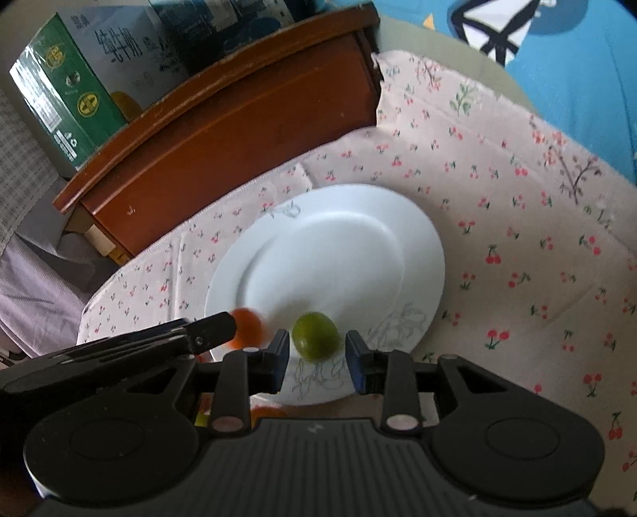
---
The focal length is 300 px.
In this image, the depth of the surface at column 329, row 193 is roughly 284 mm.
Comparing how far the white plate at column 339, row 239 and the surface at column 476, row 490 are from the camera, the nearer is the surface at column 476, row 490.
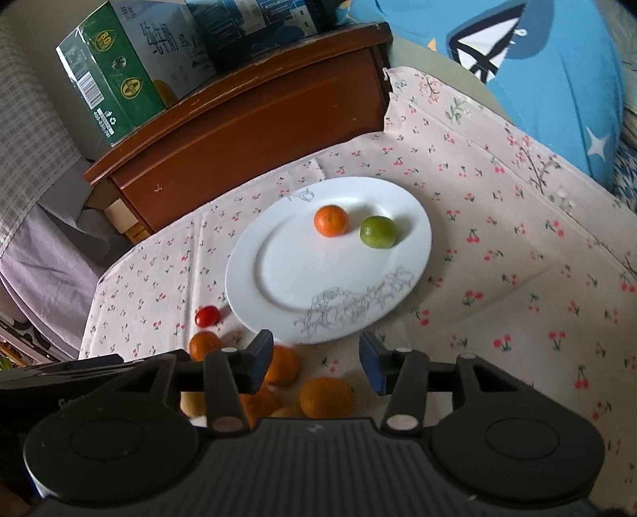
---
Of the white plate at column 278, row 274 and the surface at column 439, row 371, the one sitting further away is the white plate at column 278, row 274.
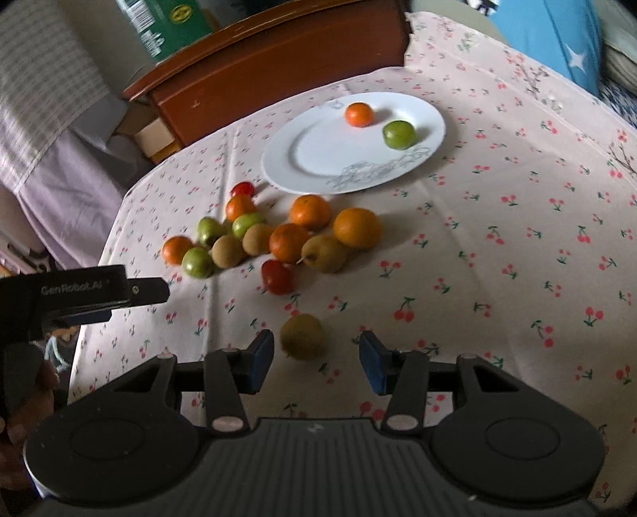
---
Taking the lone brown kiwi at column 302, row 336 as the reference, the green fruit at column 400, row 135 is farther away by 84 mm.
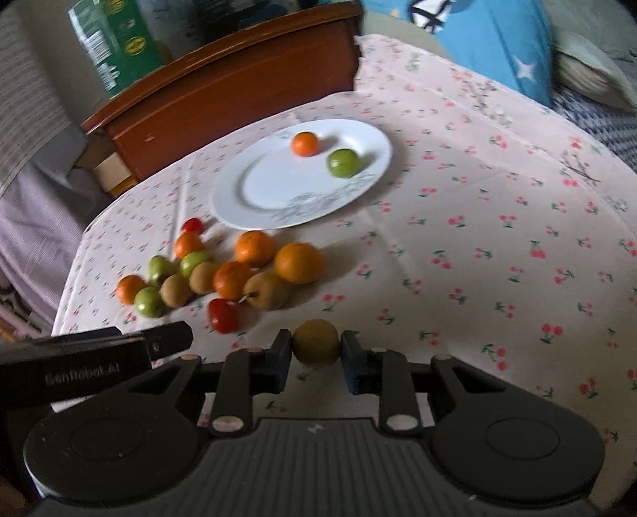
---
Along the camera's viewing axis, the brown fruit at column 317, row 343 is 133 mm out.
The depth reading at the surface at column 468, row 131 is 256 mm.
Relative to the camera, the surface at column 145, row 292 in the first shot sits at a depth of 341 mm.
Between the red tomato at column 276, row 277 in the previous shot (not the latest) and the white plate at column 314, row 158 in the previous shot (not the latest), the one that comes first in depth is the red tomato.
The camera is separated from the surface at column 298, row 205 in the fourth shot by 273 mm.
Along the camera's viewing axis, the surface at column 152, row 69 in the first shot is 332 mm out.
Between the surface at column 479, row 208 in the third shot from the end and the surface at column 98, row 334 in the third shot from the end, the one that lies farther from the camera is the surface at column 98, row 334 in the third shot from the end.
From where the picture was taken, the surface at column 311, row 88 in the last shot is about 429 mm away.
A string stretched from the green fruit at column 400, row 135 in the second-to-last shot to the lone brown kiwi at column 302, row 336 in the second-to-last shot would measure 203 mm.
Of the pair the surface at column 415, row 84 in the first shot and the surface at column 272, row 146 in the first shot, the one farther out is the surface at column 272, row 146 in the first shot.
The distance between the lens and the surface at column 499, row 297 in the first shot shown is 170 mm.
